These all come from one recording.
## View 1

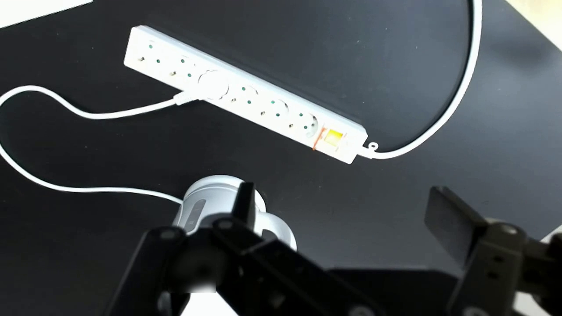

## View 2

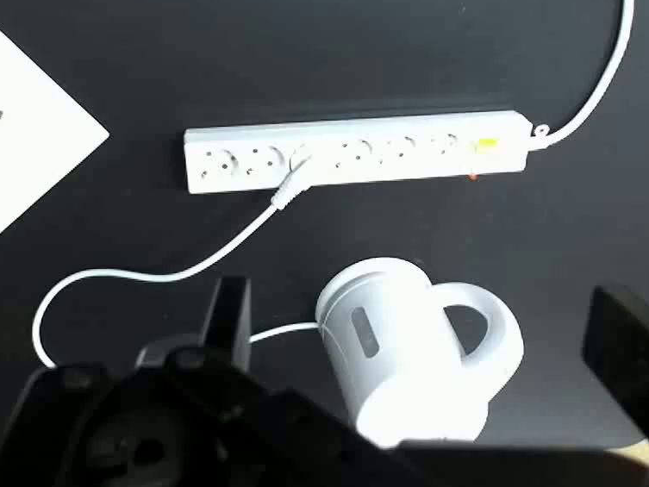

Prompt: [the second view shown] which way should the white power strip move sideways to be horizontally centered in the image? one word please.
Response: Left

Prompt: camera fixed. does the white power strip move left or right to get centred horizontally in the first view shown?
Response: Right

